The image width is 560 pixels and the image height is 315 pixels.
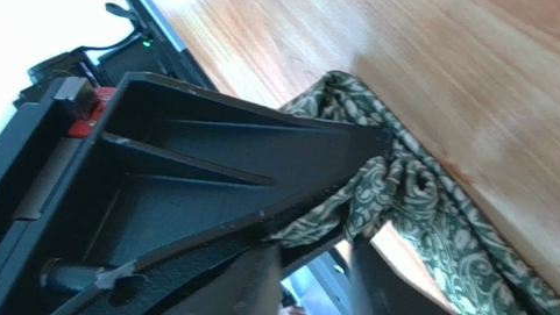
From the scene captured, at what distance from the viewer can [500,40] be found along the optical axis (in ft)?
0.28

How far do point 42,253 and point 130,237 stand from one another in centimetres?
2.1

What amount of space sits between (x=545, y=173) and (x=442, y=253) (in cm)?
5.0

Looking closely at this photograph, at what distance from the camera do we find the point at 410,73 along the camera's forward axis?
0.398ft

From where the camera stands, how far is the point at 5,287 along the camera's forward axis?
115 mm

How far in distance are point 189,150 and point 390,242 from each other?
0.330 ft

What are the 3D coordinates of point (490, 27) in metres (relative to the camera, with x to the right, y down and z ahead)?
(0.037, -0.023, 0.087)

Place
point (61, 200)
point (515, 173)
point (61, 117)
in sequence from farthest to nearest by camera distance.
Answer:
point (61, 117) > point (61, 200) > point (515, 173)

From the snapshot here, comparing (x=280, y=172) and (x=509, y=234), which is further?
(x=280, y=172)

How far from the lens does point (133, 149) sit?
140mm

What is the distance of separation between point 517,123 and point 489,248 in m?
0.04

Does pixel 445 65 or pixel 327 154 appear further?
pixel 327 154

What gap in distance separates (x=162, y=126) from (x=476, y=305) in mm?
104

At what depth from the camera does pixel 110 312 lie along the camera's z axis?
121 millimetres

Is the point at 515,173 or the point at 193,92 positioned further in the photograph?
the point at 193,92

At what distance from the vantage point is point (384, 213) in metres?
0.14

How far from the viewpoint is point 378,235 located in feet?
0.73

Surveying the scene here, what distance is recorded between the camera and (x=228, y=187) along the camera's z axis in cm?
13.9

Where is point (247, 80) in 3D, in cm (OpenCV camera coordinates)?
(-1.8, -4.5, 29.8)

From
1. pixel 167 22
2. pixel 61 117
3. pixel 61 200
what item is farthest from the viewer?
pixel 167 22

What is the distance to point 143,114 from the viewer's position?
15.6 centimetres

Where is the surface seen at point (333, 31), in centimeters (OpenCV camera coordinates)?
(1.6, -3.7, 14.9)
